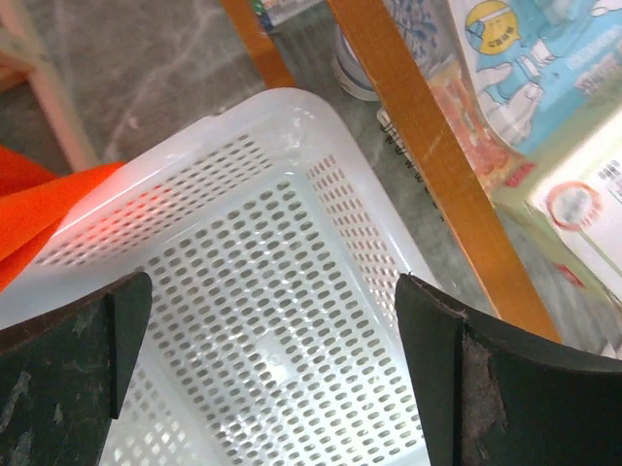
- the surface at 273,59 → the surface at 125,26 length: 129 millimeters.
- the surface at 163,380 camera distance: 373 millimeters.
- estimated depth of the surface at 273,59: 323 millimeters.
